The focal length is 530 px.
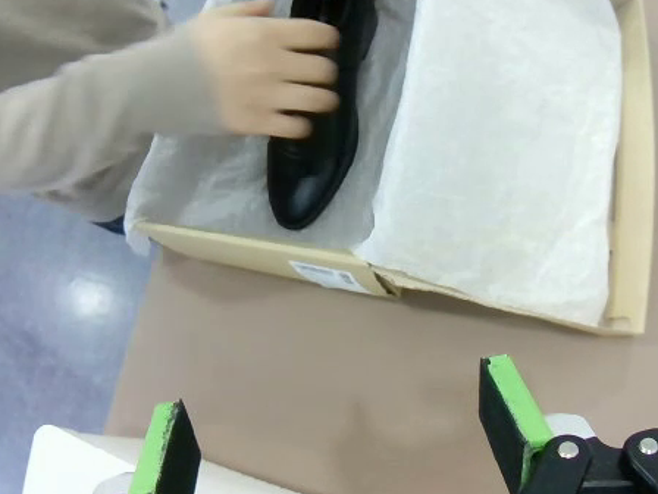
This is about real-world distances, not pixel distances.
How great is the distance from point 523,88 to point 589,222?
0.123 m

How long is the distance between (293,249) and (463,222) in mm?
123

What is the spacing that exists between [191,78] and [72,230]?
1.765m

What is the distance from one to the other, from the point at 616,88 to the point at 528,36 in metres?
0.102

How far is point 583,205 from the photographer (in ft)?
1.350

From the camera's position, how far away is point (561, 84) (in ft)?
1.390

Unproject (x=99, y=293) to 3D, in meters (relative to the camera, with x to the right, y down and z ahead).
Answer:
(-0.810, 0.171, 1.766)

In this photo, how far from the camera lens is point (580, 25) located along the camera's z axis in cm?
44.5

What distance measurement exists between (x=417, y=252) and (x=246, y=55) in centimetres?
18.6

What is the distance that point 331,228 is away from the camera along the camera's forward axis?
1.632 ft

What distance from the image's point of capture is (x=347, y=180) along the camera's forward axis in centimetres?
50.6

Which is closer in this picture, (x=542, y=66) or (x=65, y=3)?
(x=542, y=66)

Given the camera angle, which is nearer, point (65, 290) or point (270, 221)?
point (270, 221)

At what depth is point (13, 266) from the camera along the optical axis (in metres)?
1.944

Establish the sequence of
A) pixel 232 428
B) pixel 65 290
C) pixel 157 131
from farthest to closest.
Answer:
1. pixel 65 290
2. pixel 232 428
3. pixel 157 131

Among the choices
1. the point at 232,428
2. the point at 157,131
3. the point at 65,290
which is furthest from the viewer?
the point at 65,290

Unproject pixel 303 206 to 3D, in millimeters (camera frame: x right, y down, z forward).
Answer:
(-23, -36, 481)

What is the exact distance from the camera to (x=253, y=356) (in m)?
0.486

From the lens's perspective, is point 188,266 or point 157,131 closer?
point 157,131

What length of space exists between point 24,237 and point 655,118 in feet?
7.244

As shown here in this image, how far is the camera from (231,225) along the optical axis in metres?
0.529

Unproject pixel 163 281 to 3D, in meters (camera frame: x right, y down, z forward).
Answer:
(-0.171, 0.037, 0.537)

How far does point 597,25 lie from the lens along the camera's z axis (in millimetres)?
448
